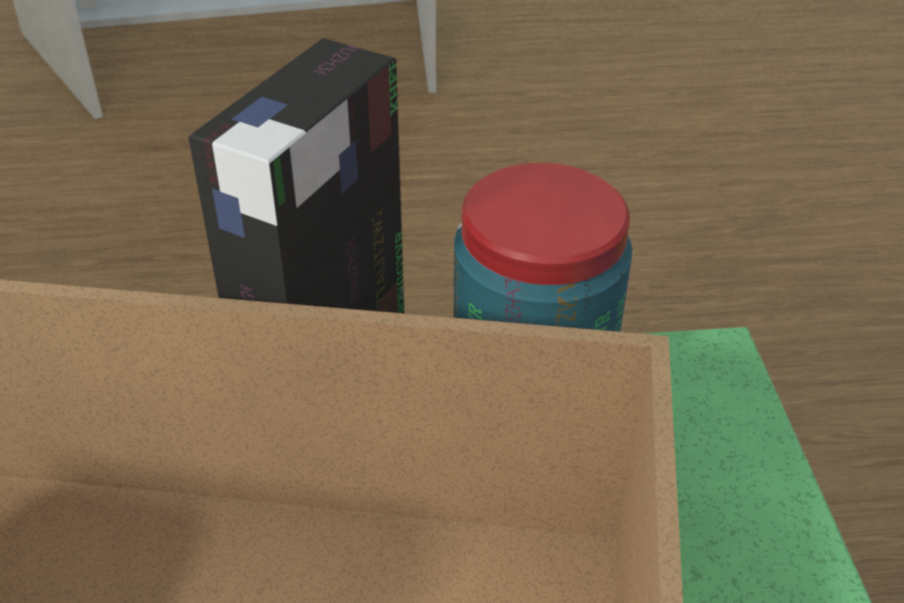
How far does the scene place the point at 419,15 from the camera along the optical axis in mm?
2144

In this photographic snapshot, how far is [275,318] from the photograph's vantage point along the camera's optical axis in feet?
1.30

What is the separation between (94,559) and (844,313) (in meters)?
1.28

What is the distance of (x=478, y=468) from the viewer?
44.2 centimetres

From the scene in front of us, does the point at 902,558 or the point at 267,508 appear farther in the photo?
the point at 902,558

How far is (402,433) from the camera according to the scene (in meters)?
0.43

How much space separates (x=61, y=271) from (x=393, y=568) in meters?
1.26

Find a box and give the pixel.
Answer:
(308, 185)

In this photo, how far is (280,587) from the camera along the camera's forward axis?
44.2 cm

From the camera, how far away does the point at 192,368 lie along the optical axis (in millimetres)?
422

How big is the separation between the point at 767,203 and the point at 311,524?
4.564 ft

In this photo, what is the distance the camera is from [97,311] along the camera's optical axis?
407 mm

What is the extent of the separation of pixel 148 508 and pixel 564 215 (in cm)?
22.8

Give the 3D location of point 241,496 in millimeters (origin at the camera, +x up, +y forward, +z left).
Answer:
(-88, 474, 96)

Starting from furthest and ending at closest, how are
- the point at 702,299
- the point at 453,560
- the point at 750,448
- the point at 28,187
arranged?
the point at 28,187, the point at 702,299, the point at 750,448, the point at 453,560

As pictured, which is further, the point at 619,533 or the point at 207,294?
the point at 207,294

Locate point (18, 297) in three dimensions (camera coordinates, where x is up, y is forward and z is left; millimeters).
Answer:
(2, 407, 169)

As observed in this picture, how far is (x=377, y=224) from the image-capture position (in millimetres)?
457
